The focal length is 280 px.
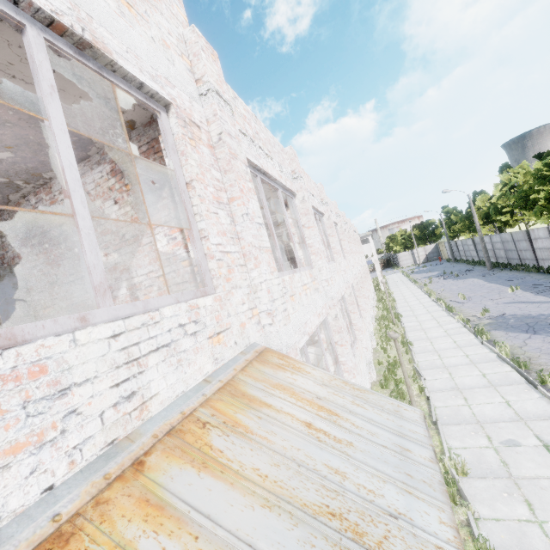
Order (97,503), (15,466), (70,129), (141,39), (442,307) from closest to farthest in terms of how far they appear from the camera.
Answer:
1. (15,466)
2. (97,503)
3. (141,39)
4. (70,129)
5. (442,307)

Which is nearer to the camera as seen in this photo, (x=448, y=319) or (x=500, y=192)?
(x=448, y=319)

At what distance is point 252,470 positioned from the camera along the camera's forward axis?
5.38 ft

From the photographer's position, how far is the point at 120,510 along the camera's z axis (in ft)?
4.17

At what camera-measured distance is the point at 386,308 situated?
24281mm

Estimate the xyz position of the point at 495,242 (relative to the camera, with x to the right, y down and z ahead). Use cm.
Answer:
(2588, -378, 3228)

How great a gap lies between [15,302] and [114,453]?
4959 millimetres

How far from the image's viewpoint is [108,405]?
63.5 inches

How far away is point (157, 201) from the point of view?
3.77m

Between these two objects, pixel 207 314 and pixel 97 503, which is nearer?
pixel 97 503

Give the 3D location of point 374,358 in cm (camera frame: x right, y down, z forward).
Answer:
(524, 442, 1451)

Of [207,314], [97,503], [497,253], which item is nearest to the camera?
[97,503]

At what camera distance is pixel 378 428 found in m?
2.33

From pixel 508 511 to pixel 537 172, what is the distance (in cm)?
3312

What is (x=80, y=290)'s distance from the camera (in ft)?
14.6

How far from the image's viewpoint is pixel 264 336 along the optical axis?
145 inches

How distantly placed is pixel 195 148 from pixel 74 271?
296cm

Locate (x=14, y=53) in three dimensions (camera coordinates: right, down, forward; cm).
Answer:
(-229, -195, 242)

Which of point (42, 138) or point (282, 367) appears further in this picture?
point (42, 138)

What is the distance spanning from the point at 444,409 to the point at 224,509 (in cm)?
976

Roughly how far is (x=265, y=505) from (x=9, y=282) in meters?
5.82

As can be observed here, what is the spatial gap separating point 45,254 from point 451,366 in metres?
13.7

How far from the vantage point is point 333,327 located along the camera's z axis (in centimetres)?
789
